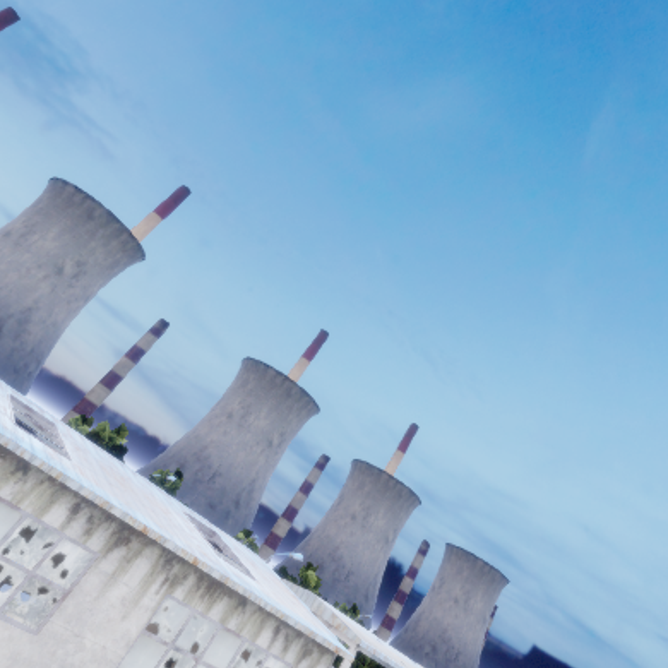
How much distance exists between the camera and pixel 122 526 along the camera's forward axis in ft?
57.1

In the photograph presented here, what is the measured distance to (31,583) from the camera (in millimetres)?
31472

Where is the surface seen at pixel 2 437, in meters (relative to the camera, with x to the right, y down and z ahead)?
(-7.82, 2.28, 15.31)

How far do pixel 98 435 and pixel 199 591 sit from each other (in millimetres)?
41053

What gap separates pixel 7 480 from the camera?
1582cm

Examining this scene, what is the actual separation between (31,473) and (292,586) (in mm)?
37079

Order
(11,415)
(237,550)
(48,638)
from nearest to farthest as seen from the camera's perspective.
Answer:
(48,638), (11,415), (237,550)

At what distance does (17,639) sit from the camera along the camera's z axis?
53.3 ft

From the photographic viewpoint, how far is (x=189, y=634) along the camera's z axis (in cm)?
2739

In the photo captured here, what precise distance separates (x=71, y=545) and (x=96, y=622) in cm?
1678

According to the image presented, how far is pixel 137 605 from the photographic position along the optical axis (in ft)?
58.3

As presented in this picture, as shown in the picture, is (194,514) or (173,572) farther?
(194,514)

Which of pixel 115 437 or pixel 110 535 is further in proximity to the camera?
pixel 115 437

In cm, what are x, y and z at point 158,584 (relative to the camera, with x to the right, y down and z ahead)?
(-474, 695, 1804)

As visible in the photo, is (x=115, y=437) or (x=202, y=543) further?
(x=115, y=437)

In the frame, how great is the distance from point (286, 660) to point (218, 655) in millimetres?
6097

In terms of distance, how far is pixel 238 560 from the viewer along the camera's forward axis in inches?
915

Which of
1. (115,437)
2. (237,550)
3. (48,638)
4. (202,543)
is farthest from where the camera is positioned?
(115,437)

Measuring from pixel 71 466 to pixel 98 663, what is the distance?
518 centimetres

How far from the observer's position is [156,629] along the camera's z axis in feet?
96.5

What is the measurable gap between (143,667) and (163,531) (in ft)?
44.8

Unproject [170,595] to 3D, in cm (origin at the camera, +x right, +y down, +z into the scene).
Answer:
(-446, 736, 1831)

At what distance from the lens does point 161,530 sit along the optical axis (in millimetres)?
18288
